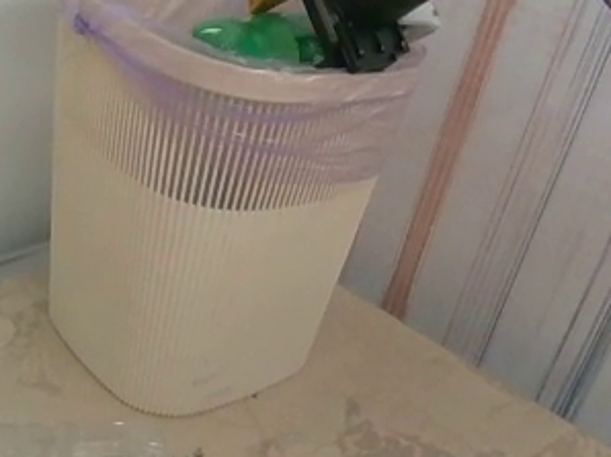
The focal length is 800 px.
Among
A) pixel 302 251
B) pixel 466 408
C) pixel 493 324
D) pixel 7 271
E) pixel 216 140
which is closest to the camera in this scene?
pixel 216 140

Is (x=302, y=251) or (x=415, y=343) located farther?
(x=415, y=343)

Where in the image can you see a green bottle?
(247,42)

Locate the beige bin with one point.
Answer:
(191,214)

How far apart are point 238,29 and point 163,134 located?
108 millimetres

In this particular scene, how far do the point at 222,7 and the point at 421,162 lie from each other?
27.9 cm

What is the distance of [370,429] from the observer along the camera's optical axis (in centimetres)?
68.6

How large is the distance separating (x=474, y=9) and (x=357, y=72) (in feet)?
1.039

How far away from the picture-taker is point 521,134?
795 millimetres

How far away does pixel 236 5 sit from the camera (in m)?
0.731

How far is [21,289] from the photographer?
74.5cm

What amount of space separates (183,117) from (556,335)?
1.631 ft

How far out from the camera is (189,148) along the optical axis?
20.29 inches

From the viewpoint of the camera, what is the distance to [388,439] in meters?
0.678

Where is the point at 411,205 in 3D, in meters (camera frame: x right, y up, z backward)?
(0.119, 0.025, -0.891)

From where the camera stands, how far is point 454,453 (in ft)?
2.232

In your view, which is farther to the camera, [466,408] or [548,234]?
[548,234]

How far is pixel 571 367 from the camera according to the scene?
82.0cm

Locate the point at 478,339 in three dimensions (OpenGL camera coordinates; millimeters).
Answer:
(193, -123, -880)
